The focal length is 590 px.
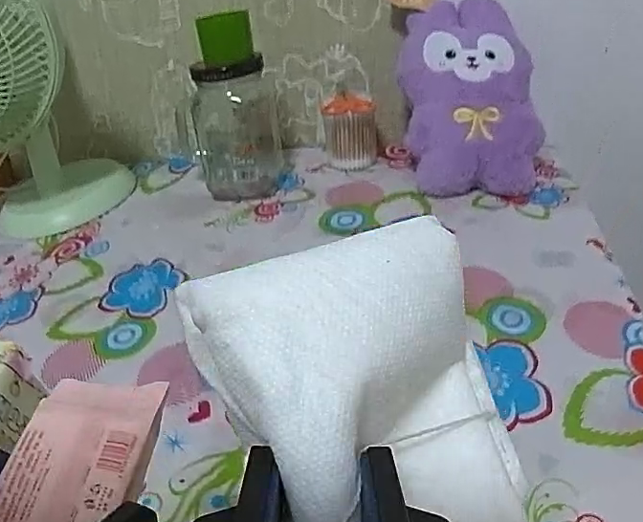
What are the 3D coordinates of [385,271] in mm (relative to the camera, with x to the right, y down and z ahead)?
(14, 2, 129)

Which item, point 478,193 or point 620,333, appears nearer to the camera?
point 620,333

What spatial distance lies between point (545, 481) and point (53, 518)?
9.78 inches

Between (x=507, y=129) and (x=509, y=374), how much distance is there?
10.86 inches

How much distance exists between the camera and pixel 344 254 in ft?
0.434

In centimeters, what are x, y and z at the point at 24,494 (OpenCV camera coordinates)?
(-7.7, 5.9, 13.0)

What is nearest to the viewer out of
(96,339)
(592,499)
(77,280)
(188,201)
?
(592,499)

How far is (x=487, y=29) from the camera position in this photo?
0.563 metres

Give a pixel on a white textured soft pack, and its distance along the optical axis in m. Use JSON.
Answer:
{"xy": [333, 352], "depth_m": 0.115}

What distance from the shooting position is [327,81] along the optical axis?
0.673 meters

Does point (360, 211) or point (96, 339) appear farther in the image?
point (360, 211)

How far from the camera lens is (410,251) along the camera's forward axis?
0.135 m

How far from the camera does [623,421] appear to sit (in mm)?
306

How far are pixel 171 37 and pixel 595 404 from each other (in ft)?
1.962

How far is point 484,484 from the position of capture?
13.2 cm

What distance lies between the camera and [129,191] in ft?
2.160

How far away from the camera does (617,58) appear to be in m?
0.607

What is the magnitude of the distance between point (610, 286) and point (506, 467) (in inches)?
13.09
